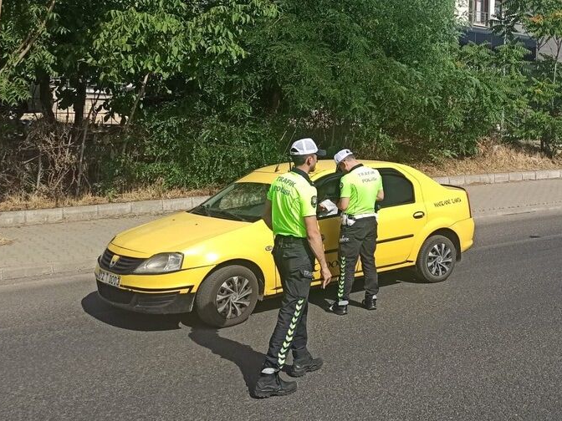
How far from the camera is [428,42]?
14.0 metres

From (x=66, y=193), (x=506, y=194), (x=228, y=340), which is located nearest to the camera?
(x=228, y=340)

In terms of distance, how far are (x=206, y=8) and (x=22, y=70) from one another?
9.91ft

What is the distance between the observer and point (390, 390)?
4.33 m

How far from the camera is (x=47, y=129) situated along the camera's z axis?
12016 millimetres

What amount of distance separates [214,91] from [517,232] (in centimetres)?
590

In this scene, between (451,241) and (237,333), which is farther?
(451,241)

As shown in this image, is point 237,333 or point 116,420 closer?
point 116,420

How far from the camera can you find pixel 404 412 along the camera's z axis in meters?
4.00

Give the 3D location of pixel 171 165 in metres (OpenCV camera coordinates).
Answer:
(-2.02, -0.83, 12.61)

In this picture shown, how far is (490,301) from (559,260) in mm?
2468

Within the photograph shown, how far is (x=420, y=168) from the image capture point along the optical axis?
16.9 meters

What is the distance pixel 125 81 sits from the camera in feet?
38.9

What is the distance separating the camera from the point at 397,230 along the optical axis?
6.85 meters

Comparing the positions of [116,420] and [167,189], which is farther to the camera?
[167,189]

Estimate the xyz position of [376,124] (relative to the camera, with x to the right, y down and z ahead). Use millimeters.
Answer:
(2022, -1810, 14204)

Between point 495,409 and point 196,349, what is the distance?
232 cm

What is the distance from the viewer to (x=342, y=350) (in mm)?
5149

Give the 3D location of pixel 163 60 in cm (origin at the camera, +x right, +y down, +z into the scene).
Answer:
(-171, -219, 995)

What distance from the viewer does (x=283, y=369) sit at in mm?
4698

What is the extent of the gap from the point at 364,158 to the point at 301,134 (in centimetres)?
198

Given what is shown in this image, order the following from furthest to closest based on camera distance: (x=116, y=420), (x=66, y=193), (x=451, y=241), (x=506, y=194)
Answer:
(x=506, y=194) → (x=66, y=193) → (x=451, y=241) → (x=116, y=420)

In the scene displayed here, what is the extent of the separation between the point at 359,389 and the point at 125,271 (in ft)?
7.79
